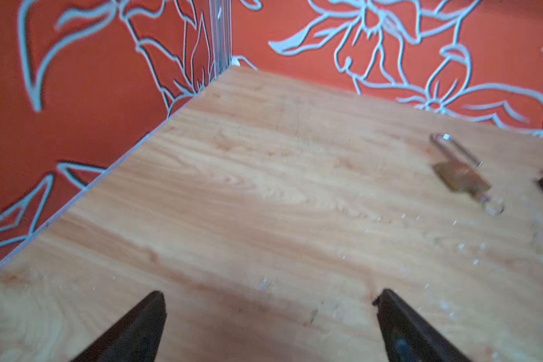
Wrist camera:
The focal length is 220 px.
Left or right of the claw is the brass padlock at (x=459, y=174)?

To reach the brass padlock at (x=459, y=174), the hand has to go right.

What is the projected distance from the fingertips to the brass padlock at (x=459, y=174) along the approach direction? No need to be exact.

The approach-axis offset between the TCP and the brass padlock at (x=459, y=174) is 22 centimeters.

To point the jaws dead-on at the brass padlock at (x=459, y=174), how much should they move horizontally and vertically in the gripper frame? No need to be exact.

To line the gripper up with the brass padlock at (x=459, y=174) in its own frame, it should move 27 centimeters right and 5 centimeters down.

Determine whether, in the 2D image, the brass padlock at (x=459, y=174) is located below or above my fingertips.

The brass padlock at (x=459, y=174) appears above the fingertips in the 2D image.

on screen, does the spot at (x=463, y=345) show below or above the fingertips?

In the photo, the spot at (x=463, y=345) is below the fingertips.

